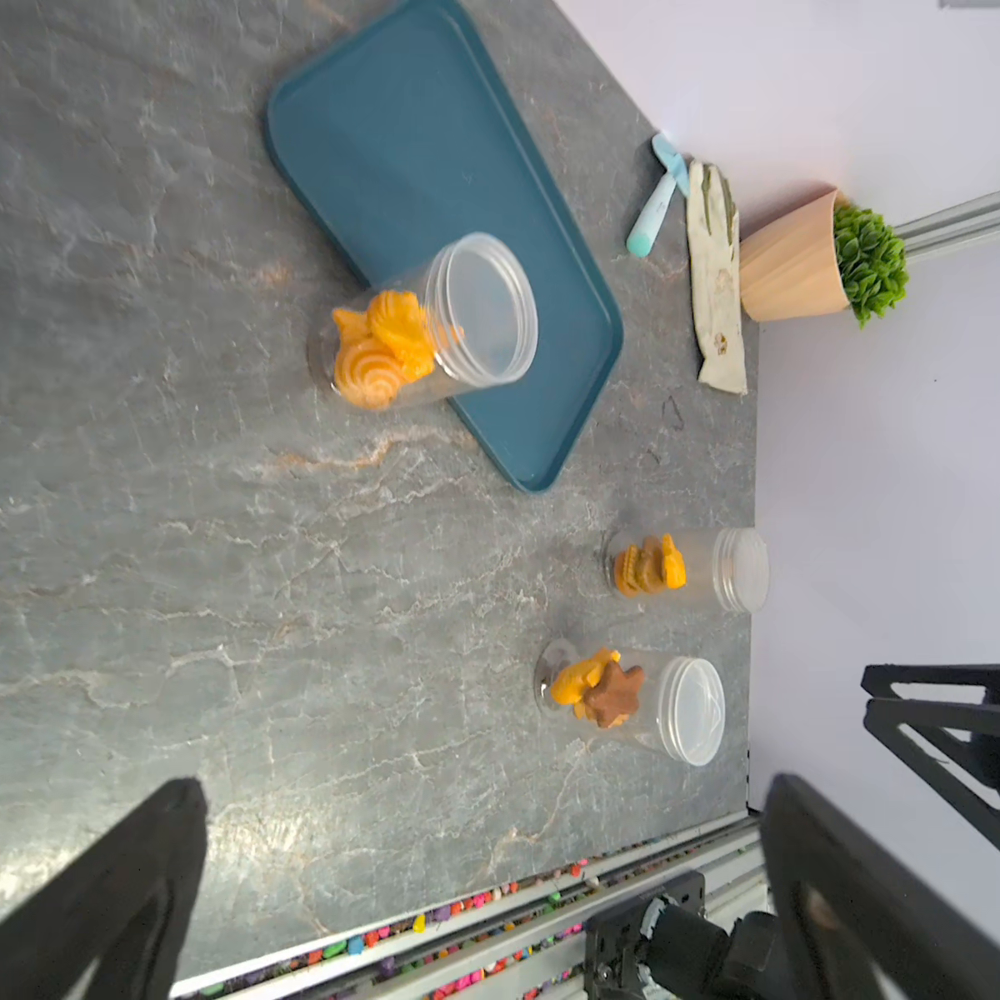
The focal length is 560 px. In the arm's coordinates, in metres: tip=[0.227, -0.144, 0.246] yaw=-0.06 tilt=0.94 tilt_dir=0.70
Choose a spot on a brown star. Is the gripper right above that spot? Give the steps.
Brown star: pixel (615, 697)
Where the gripper would land: (122, 660)
Offset right in the image ≈ 0.295 m
Offset up in the image ≈ -0.049 m
Image right, in the arm's axes = (cos(yaw), sin(yaw)) = (cos(-0.06), sin(-0.06)) = (0.998, -0.060)
Image up, in the arm's axes = (-sin(yaw), cos(yaw)) = (0.060, 0.998)
Move = offset right * image right + offset up * image up = 0.295 * (0.998, -0.060) + (-0.049) * (0.060, 0.998) = (0.291, -0.067) m
Target = tip + move = (0.227, -0.144) + (0.291, -0.067) = (0.518, -0.211) m
Distance to move = sqrt(0.291^2 + (-0.067)^2) = 0.299 m
Lined up (within 0.02 m)? 0.299 >= 0.02, so no
